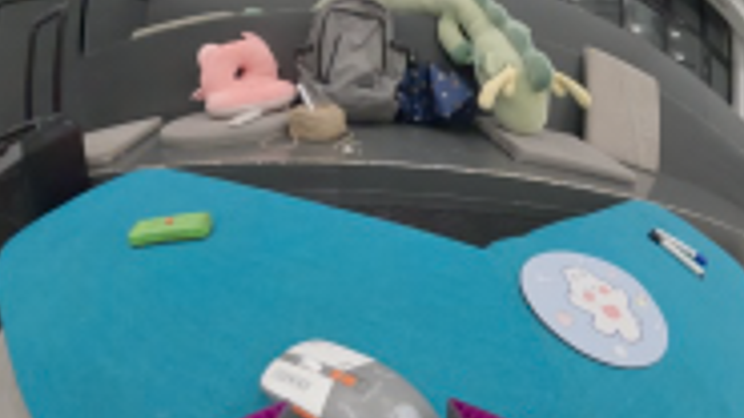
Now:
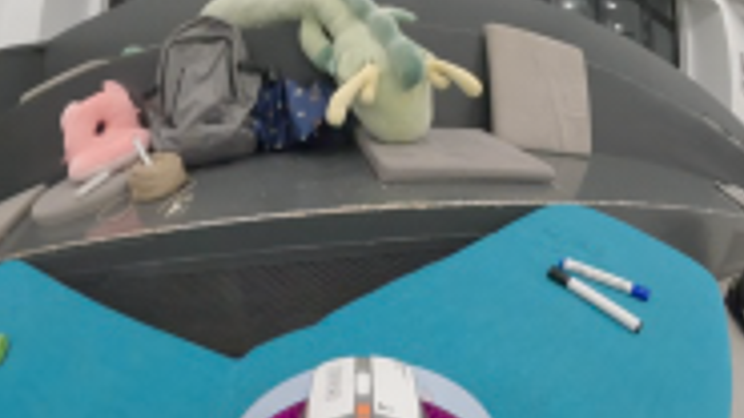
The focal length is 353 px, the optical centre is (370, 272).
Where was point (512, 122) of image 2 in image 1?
[601, 134]
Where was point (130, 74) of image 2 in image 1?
[269, 30]
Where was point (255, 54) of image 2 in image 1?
[398, 36]
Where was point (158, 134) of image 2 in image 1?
[311, 87]
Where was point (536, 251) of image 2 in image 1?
[637, 223]
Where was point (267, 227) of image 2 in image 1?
[443, 176]
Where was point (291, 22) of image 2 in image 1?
[431, 15]
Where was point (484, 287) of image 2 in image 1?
[614, 235]
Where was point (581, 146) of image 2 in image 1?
[651, 163]
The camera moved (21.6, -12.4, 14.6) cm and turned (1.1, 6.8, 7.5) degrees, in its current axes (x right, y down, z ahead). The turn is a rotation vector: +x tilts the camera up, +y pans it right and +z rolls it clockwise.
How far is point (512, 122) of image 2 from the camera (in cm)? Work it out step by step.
Same point in image 1: (601, 134)
Lens distortion: too large to triangulate
Estimated depth ~ 105.8 cm
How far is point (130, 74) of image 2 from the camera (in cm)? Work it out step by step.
Same point in image 1: (269, 30)
Lens distortion: too large to triangulate
Estimated depth ~ 79.0 cm
